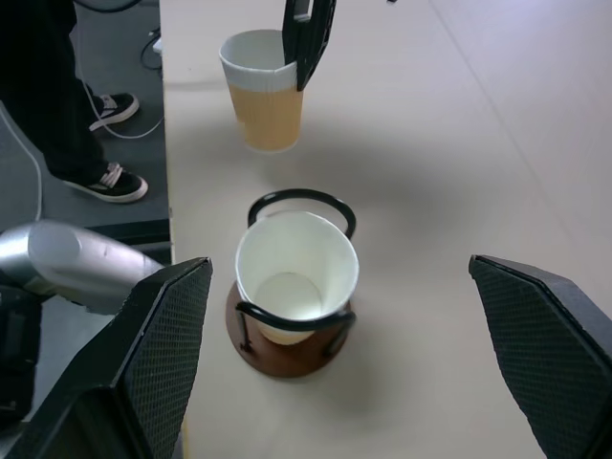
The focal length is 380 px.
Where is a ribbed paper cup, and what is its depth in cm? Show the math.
Pixel: (266, 99)
Opposite edges: (250, 30), (282, 150)
Apparent size = sqrt((282 - 250)^2 + (150 - 30)^2) = 124 px
Real size ≈ 10.4 cm
Depth = focal length * real size / apparent size = 380 * 10.4 / 124 = 31.9 cm
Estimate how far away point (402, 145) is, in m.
0.429
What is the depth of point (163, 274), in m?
0.084
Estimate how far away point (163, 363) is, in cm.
7.0
